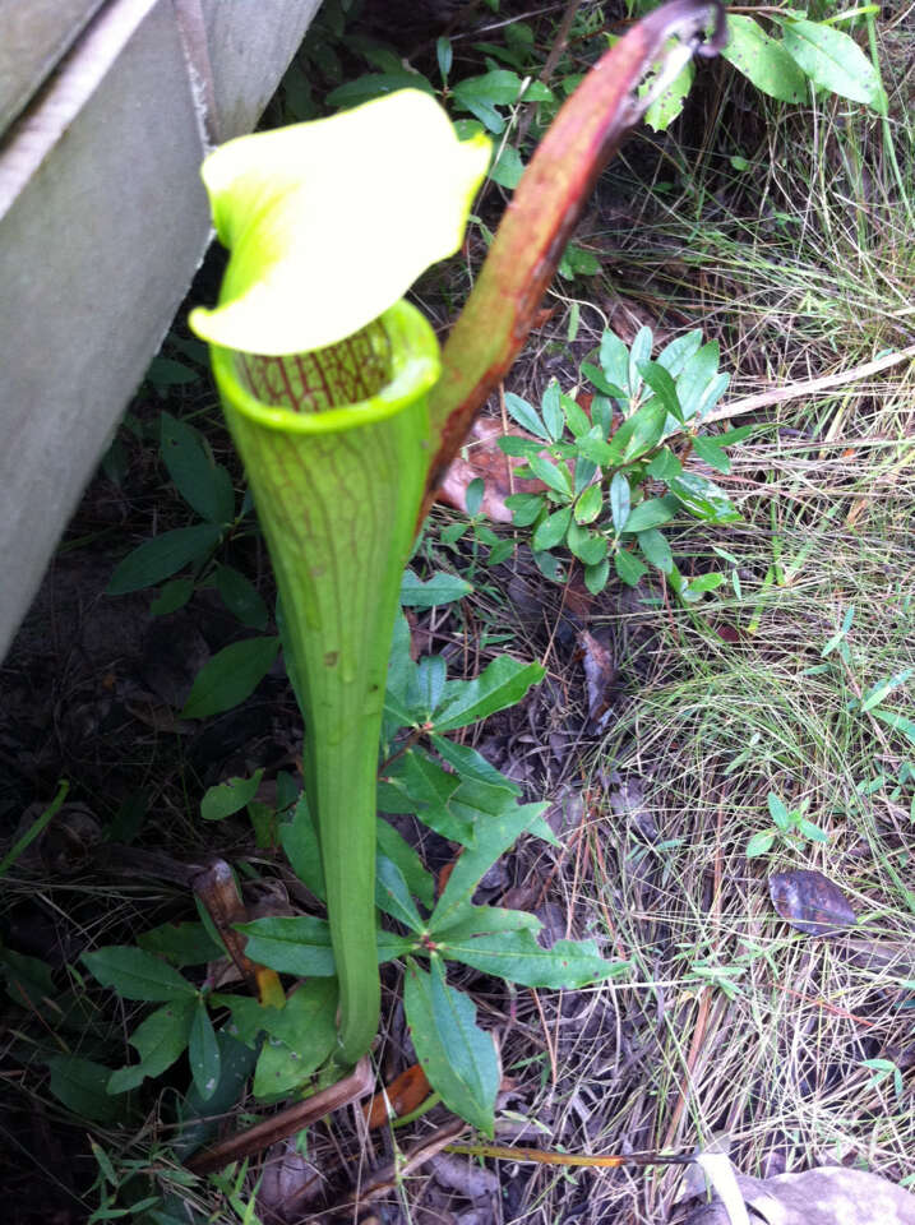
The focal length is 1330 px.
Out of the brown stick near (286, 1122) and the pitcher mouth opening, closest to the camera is the pitcher mouth opening.
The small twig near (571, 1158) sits 91 centimetres from the camera.
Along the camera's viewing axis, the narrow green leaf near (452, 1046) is 78 centimetres out.
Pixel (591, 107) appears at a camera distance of 47 centimetres.
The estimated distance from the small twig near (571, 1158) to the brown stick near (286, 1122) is 22 centimetres.
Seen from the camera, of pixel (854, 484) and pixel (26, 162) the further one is pixel (854, 484).
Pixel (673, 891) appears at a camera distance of 105 centimetres.
